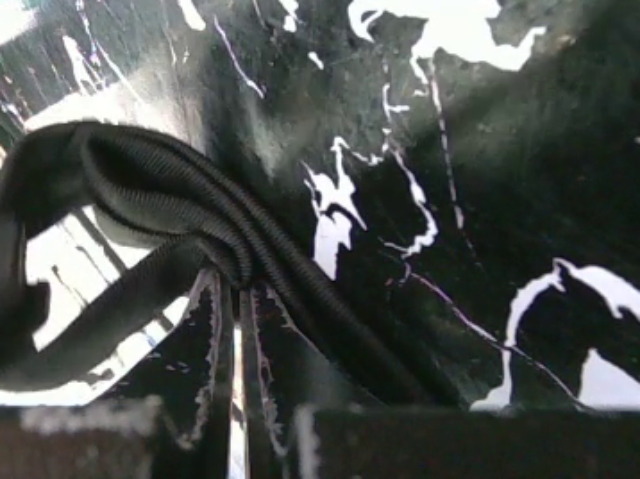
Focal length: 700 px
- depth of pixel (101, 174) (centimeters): 14
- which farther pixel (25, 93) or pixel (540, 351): pixel (25, 93)
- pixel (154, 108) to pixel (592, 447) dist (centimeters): 13
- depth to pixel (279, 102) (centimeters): 10
